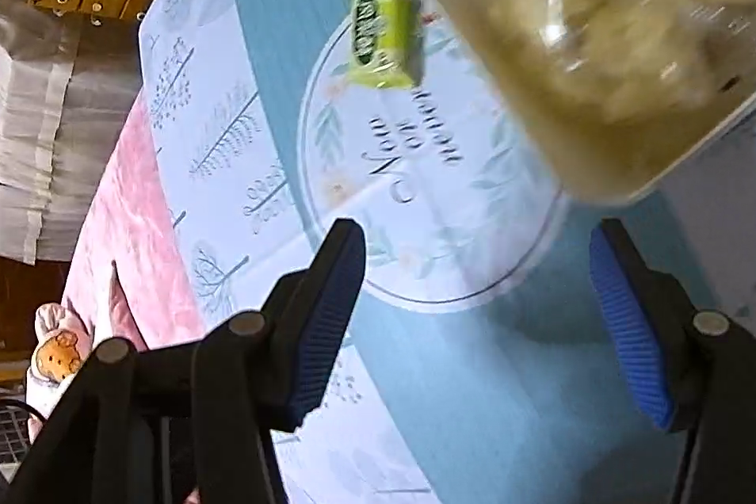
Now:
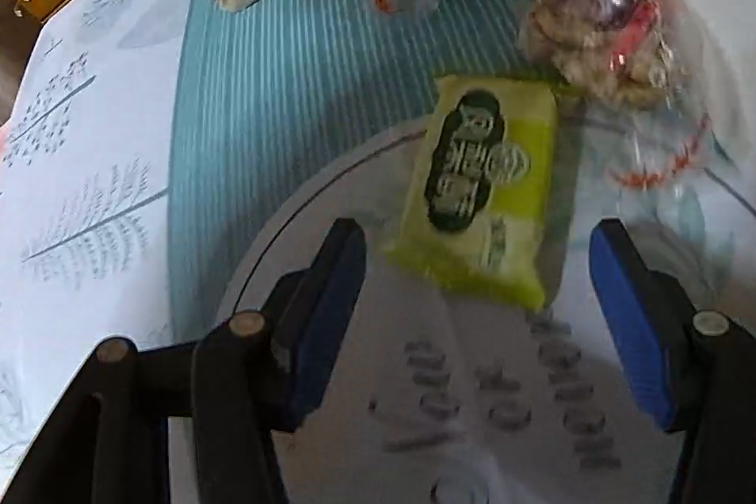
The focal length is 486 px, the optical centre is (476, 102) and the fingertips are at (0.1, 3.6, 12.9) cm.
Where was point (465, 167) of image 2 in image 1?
[366, 32]
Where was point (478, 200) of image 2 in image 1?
[374, 45]
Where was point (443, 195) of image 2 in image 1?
[361, 47]
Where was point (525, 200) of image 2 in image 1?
[391, 39]
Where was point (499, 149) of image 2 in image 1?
[377, 19]
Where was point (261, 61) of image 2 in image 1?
[279, 4]
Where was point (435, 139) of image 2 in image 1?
[353, 23]
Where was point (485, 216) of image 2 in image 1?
[377, 51]
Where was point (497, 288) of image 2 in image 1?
[394, 82]
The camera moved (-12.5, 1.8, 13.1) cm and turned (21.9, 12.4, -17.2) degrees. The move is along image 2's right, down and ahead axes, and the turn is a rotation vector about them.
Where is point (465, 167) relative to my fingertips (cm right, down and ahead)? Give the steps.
Same point in image 1: (366, 32)
Lens distortion: small
Corrected for the turn = (366, 32) rotated by (-21.9, -12.4, 17.2) degrees = (247, 171)
Disparity in x = 247 - 465 = -218 px
Pixels from centre = 247 - 476 = -229 px
Depth = (focal length * move right - pixels from centre * move ahead) / disparity = (486 * (-12.5) - (-229) * 13.1) / (-218) = (-6075 - (-2999.9)) / (-218) = -3075.1 / (-218) = 14.1 cm
Right of the camera = (x - centre x) * depth / focal length = (465 - 476) * 14.1 / 486 = -0.3 cm
Down from the camera = (y - centre y) * depth / focal length = (167 - 102) * 14.1 / 486 = 1.9 cm
Offset = (right, down, depth) - fingertips = (-0.3, 1.9, 14.1) - (0.1, 3.6, 12.9) = (-0.4, -1.7, 1.2) cm
Between the fingers? no
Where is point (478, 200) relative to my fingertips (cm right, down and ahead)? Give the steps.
Same point in image 1: (374, 45)
Lens distortion: small
Corrected for the turn = (374, 45) rotated by (-21.9, -12.4, 17.2) degrees = (249, 187)
Disparity in x = 249 - 478 = -229 px
Pixels from centre = 249 - 476 = -227 px
Depth = (focal length * move right - pixels from centre * move ahead) / disparity = (486 * (-12.5) - (-227) * 13.1) / (-229) = (-6075 - (-2973.7)) / (-229) = -3101.3 / (-229) = 13.5 cm
Right of the camera = (x - centre x) * depth / focal length = (478 - 476) * 13.5 / 486 = 0.1 cm
Down from the camera = (y - centre y) * depth / focal length = (200 - 102) * 13.5 / 486 = 2.7 cm
Offset = (right, down, depth) - fingertips = (0.1, 2.7, 13.5) - (0.1, 3.6, 12.9) = (0.0, -0.9, 0.6) cm
Between the fingers? maybe
